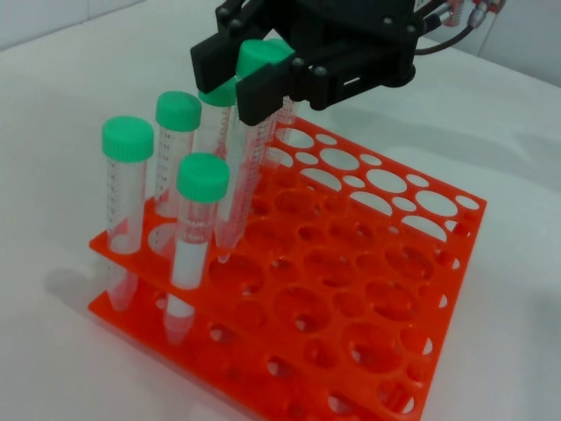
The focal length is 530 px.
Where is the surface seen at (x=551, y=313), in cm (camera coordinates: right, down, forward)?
(19.6, 7.1, 38.2)

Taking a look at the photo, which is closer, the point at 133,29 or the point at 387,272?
the point at 387,272

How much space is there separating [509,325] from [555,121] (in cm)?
41.7

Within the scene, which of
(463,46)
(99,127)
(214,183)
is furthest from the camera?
(463,46)

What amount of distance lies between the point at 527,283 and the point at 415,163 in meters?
0.155

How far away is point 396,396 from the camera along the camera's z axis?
23.5cm

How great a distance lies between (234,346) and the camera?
0.907 feet

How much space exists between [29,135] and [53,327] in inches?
7.06

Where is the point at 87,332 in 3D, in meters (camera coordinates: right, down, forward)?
(-0.096, 0.061, 0.275)

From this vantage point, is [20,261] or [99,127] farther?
[99,127]

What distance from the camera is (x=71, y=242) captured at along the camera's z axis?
1.052ft

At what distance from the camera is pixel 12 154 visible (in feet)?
1.219

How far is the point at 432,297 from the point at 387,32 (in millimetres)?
136

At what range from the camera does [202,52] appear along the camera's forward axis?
0.827 feet

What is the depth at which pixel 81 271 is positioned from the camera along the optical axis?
30.5cm

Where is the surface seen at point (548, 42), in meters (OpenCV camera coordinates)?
(0.402, -0.251, 0.793)

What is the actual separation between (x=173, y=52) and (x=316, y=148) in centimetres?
26.9

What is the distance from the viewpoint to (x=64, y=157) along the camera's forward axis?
0.383 meters

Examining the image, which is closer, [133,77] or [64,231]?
[64,231]

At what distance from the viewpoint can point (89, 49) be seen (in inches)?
20.67

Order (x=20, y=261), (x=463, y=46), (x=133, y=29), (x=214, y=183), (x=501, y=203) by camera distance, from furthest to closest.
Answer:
(x=463, y=46) > (x=133, y=29) > (x=501, y=203) > (x=20, y=261) > (x=214, y=183)

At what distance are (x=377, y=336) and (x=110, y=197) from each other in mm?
138

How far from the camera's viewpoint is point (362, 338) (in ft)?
0.871
